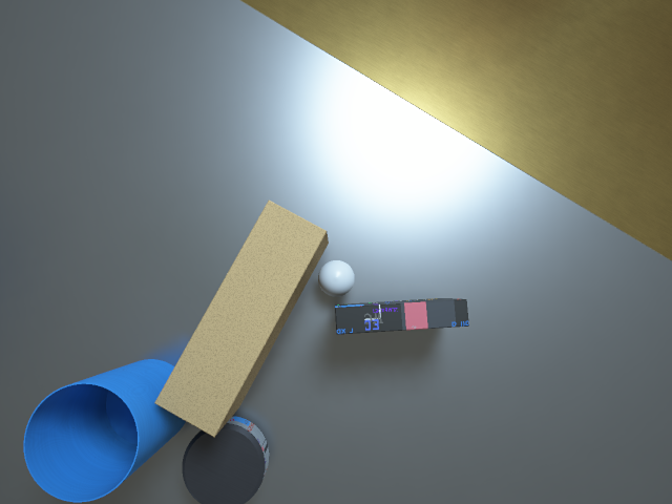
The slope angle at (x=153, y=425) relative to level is 90 deg.
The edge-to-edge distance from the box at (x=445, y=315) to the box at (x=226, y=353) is 40 mm.
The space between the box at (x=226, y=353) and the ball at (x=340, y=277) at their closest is 7 mm.
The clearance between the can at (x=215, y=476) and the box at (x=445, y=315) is 138 mm.
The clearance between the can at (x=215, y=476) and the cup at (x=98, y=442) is 19 mm.
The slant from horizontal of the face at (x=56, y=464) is 90 deg.
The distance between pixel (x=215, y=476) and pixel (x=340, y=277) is 237 mm.
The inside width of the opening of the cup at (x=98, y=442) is 92 mm.
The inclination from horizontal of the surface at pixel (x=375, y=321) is 0 deg.
